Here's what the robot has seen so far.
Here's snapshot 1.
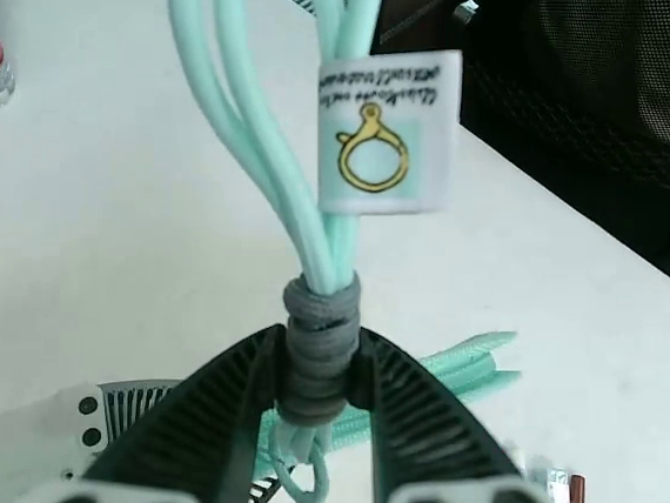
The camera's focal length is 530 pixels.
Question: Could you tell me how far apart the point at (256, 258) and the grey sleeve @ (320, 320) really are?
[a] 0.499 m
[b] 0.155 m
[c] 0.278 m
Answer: c

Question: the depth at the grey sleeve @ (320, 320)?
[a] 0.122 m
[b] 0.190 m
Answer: a

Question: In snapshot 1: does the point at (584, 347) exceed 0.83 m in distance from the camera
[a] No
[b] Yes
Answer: a

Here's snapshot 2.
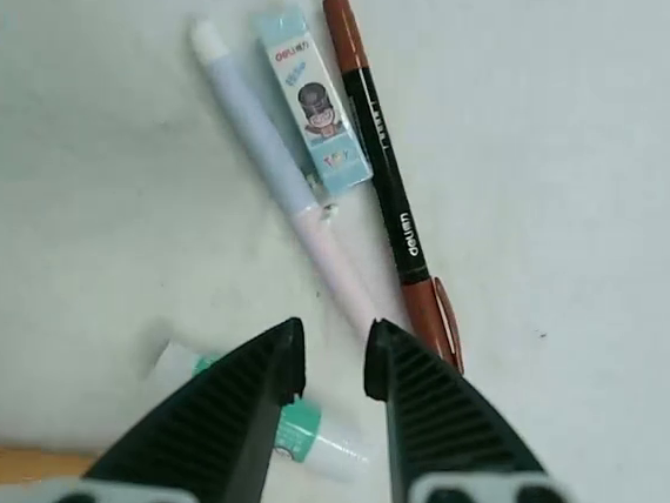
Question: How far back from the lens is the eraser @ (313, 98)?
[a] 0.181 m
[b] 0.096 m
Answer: a

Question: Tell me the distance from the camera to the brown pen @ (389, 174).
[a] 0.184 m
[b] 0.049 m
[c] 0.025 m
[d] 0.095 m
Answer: a

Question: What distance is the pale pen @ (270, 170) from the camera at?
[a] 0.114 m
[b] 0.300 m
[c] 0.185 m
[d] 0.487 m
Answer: c

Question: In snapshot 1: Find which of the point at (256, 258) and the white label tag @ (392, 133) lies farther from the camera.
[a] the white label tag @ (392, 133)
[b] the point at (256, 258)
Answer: b

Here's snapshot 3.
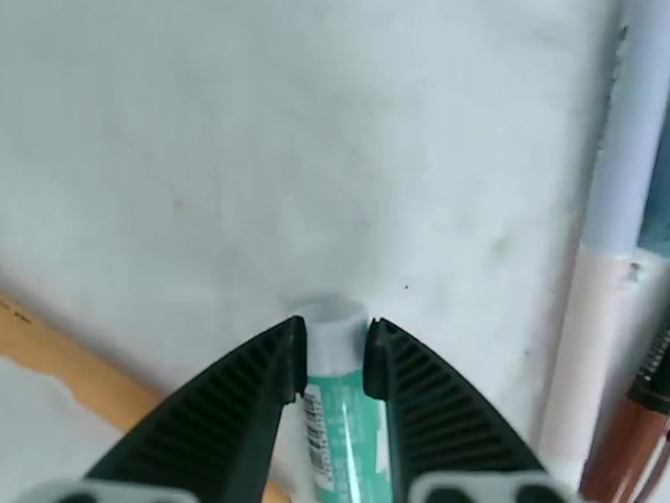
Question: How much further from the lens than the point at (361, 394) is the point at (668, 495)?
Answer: 0.033 m.

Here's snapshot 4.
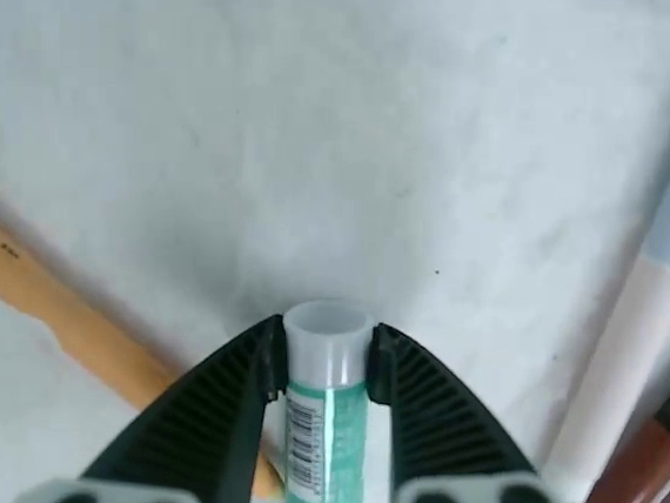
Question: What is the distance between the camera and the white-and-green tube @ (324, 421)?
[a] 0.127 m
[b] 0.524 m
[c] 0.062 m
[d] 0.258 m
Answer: a

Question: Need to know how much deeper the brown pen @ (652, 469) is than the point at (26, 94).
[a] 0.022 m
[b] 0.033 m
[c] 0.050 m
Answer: b

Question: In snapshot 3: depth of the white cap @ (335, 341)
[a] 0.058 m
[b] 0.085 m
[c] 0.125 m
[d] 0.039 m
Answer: c

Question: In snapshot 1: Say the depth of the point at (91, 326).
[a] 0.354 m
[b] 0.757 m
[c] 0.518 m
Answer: a

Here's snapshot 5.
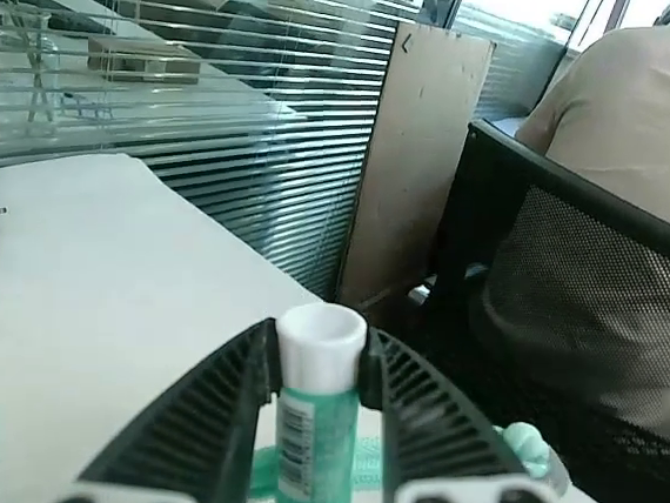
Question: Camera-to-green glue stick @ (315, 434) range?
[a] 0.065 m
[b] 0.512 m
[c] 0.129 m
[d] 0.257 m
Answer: c

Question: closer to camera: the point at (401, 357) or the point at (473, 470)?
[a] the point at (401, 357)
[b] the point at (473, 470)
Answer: b

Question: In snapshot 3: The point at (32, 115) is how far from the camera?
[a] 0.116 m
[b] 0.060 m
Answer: a

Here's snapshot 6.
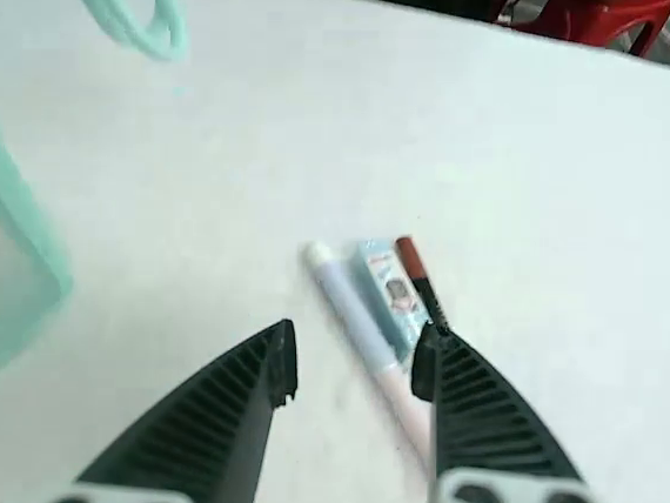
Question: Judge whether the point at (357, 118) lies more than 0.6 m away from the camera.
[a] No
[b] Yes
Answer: a

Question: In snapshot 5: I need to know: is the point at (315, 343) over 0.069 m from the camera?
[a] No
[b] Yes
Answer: b

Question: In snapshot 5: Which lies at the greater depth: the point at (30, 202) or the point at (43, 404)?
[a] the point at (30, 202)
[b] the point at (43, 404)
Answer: a

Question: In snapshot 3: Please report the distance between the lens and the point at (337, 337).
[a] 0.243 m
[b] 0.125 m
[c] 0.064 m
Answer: b

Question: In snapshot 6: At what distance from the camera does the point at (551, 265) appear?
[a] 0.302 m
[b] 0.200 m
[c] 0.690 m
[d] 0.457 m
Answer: a

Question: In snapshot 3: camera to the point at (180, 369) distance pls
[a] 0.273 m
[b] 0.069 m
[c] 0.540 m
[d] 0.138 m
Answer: d

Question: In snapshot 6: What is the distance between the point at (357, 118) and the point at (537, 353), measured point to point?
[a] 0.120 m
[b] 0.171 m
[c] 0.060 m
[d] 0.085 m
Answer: b

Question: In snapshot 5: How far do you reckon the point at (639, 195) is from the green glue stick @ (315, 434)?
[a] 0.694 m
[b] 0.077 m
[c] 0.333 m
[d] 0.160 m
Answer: a

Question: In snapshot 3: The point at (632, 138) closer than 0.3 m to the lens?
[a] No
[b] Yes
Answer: b

